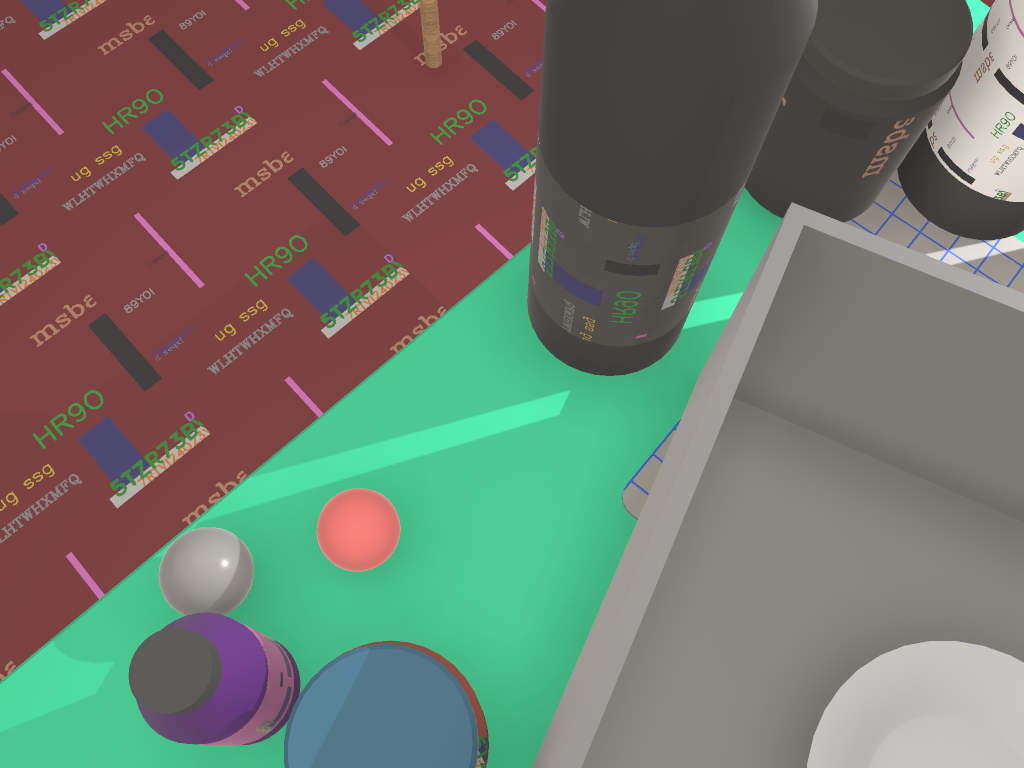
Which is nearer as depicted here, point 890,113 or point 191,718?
point 191,718

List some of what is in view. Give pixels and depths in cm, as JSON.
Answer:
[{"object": "ball", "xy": [358, 529], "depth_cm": 43.8}, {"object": "jar", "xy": [859, 102], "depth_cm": 44.1}]

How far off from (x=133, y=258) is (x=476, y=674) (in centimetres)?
119.4

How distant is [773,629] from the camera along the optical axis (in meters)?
0.46

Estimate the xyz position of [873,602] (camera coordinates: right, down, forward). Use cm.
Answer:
(17.7, 10.7, 46.5)

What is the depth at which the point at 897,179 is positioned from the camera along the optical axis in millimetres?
553

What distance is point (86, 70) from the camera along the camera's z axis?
1578 mm

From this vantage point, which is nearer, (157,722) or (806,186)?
(157,722)

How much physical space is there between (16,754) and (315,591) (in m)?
0.15

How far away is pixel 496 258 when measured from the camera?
146.1 centimetres

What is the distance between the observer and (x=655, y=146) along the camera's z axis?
0.32 m

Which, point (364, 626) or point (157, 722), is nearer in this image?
point (157, 722)

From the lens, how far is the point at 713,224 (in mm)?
379

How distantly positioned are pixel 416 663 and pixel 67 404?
1.18 meters

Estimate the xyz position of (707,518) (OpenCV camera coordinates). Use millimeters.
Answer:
(99, 68, 479)

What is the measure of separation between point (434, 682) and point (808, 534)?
0.22m

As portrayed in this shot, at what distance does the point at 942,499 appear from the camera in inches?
19.05

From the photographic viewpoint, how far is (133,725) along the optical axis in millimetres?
443
